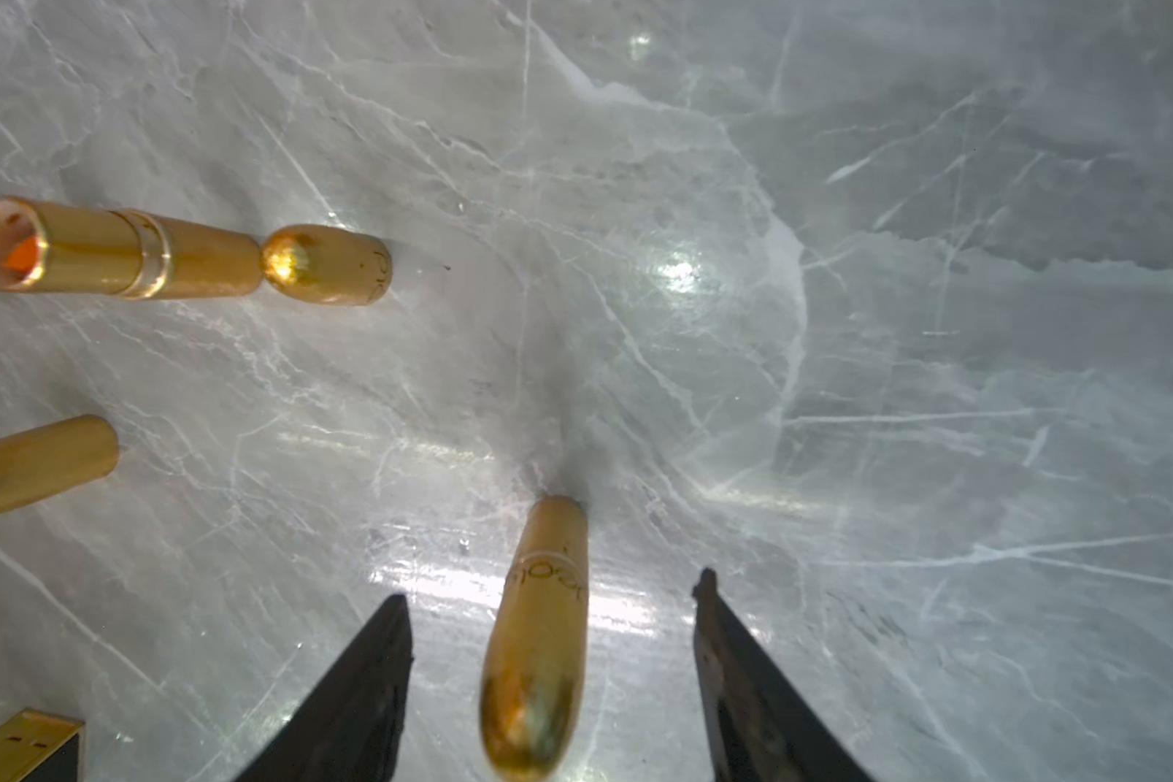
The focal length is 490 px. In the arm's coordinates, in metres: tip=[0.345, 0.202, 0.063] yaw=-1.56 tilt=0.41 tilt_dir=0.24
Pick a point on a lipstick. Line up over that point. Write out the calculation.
Lipstick: at (536, 634)
Spot straight below the gripper: (556, 621)
Gap right in the picture ≈ -0.002 m
Gap up in the picture ≈ 0.003 m
Picture right, in the arm's axes = (cos(yaw), sin(yaw)) = (cos(-1.56), sin(-1.56)) = (0.011, -1.000)
Picture up, in the arm's axes = (-sin(yaw), cos(yaw)) = (1.000, 0.011)
Move = gap right × picture right + gap up × picture up = -0.002 × (0.011, -1.000) + 0.003 × (1.000, 0.011) = (0.003, 0.002) m
New position = tip + move = (0.345, 0.202) + (0.003, 0.002) = (0.348, 0.204) m
Length of the move = √(0.003² + 0.002²) = 0.004 m
Lined up already (within 0.02 m)? 0.004 < 0.02, so yes
